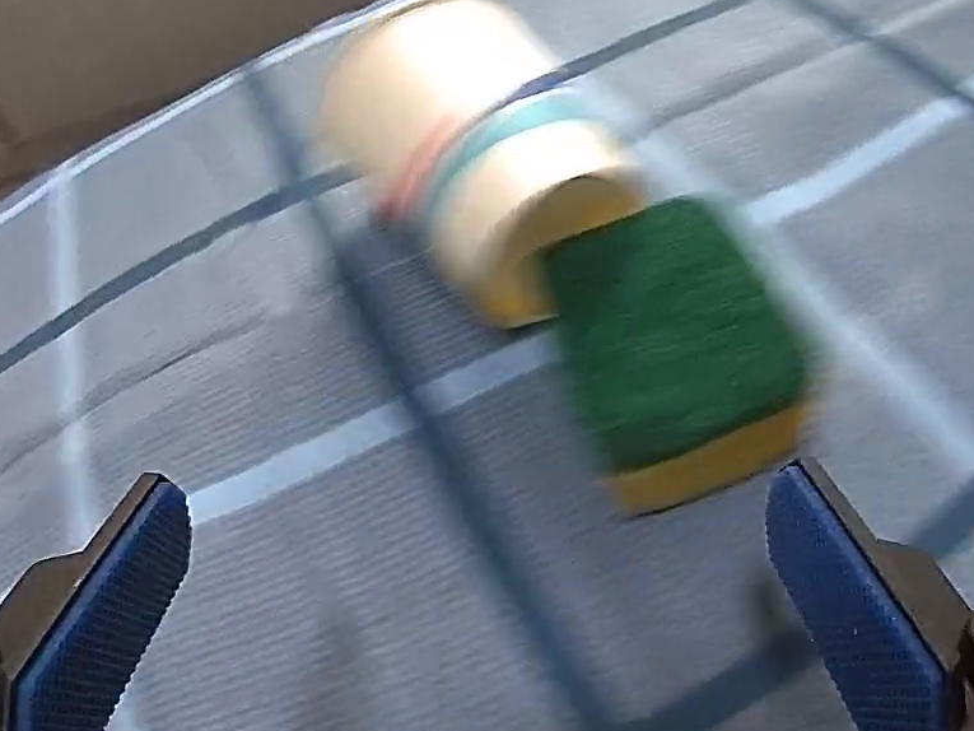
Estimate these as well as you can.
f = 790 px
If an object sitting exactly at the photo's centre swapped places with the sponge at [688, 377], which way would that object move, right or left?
right
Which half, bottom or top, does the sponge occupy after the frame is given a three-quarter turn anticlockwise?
bottom
